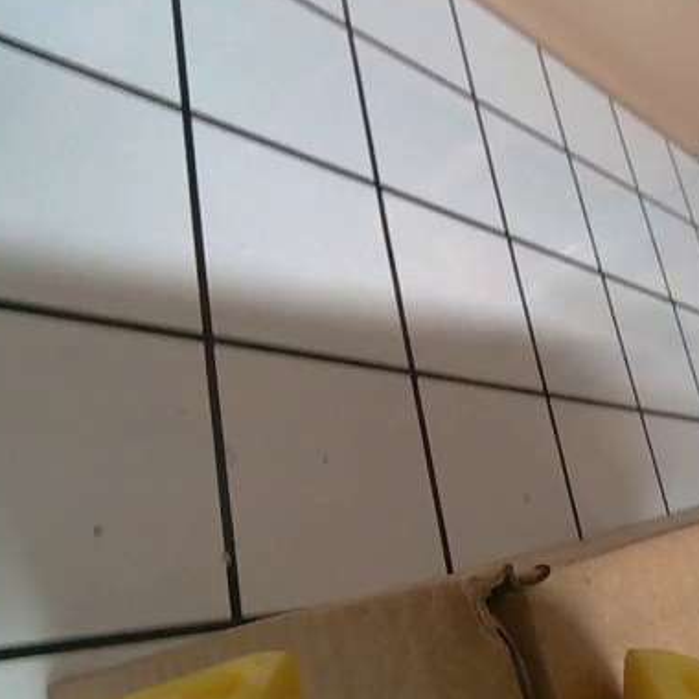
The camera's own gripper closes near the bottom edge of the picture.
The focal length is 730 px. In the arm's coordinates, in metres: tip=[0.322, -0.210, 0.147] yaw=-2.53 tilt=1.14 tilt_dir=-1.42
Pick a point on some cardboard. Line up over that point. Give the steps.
Cardboard: at (466, 694)
Where the gripper would land: (454, 688)
Offset right in the image ≈ -0.002 m
Offset up in the image ≈ -0.001 m
Image right, in the arm's axes = (cos(yaw), sin(yaw)) = (cos(-2.53), sin(-2.53)) = (-0.819, -0.574)
Image up, in the arm's axes = (-sin(yaw), cos(yaw)) = (0.574, -0.819)
Move = offset right × image right + offset up × image up = -0.002 × (-0.819, -0.574) + (-0.001) × (0.574, -0.819) = (0.001, 0.002) m
New position = tip + move = (0.322, -0.210) + (0.001, 0.002) = (0.323, -0.208) m
Length of the move = √(0.001² + 0.002²) = 0.002 m
Lined up before moving (within 0.02 m)? 0.002 < 0.02, so yes
